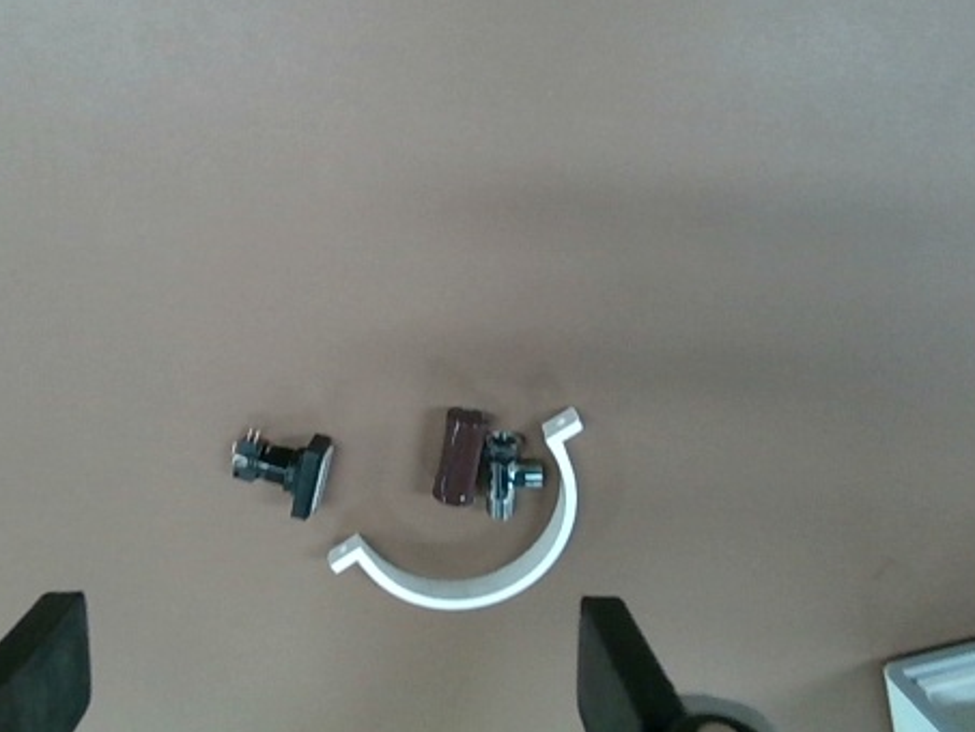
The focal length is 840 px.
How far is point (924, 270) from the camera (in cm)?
54.9
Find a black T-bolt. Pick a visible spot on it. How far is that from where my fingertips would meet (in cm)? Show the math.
Where the fingertips would meet: pixel (333, 643), depth ≈ 16.4 cm
Black T-bolt: pixel (287, 470), depth ≈ 55.9 cm
Ahead = object depth − fingertip depth = 55.9 − 16.4 = 39.5 cm
Right of the fingertips ≈ -5.5 cm
Down from the fingertips ≈ 3.3 cm
Distance = √(ahead² + right² + down²) = √(39.5² + (-5.5)² + 3.3²) = 40.0 cm
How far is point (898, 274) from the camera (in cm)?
54.9
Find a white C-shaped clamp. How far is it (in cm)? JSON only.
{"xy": [483, 590], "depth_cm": 59.2}
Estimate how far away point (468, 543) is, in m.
0.598
